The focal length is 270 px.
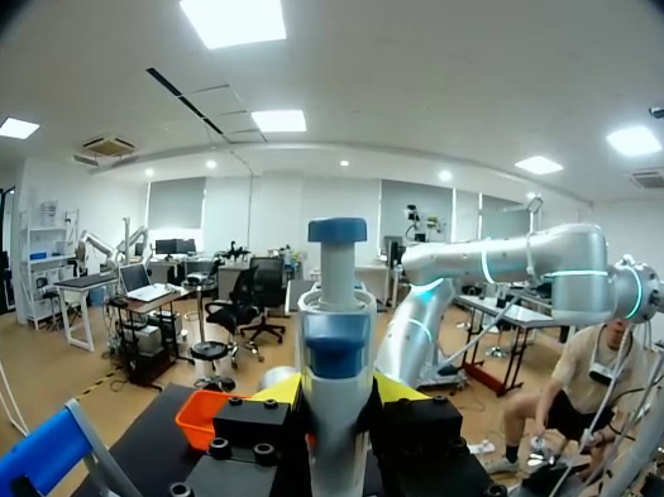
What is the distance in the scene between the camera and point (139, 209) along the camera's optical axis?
510.0 centimetres

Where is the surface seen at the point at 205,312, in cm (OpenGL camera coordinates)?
(-183.9, -89.6, -350.6)

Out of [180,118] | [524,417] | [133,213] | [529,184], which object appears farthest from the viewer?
[133,213]

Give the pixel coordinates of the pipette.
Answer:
(335,380)

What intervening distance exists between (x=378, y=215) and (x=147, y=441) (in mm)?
5235

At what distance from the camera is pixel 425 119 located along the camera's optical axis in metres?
2.64

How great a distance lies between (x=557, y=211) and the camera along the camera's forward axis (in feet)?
15.90

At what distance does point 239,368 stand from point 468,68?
3.23m

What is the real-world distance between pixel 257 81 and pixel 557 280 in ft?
8.26

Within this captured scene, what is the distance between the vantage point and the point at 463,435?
1337 mm

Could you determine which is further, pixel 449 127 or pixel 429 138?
pixel 429 138

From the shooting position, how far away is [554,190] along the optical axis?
383.5 cm

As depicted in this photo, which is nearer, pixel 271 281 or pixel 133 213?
pixel 271 281

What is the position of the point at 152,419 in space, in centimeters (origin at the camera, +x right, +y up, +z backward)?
(-49.0, -43.9, -48.9)

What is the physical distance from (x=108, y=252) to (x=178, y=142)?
2.03m

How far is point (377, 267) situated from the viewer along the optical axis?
503.8 centimetres

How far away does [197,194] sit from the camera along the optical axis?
17.100 ft

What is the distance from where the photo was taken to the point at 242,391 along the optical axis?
5.991 ft
